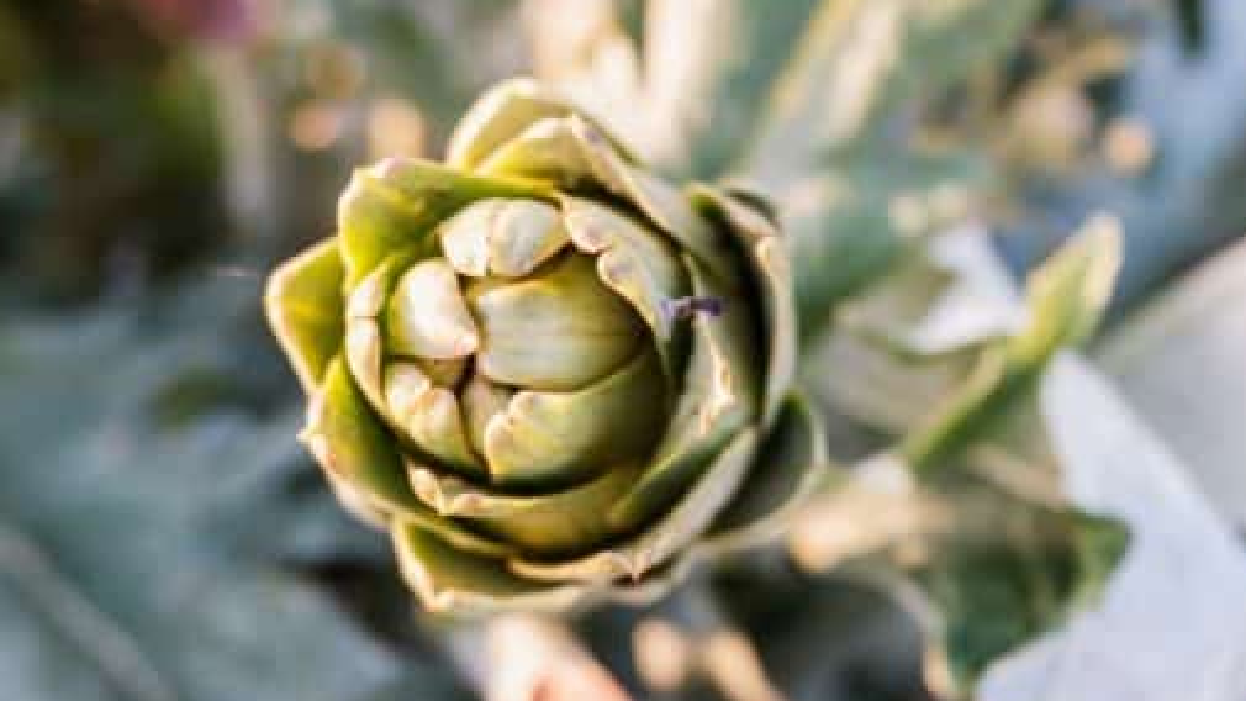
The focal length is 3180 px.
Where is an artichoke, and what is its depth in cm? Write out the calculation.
Location: (548, 361)
Endpoints: (312, 248), (795, 494)
Span in the image = √((795 − 312)² + (494 − 248)²) = 542 px
Actual span ≈ 8.0 cm
Depth = focal length × actual span / span in the image = 3180 × 8.0 / 542 = 46.9 cm
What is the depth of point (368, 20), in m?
0.629
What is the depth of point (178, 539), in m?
0.642
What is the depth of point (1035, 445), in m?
0.541
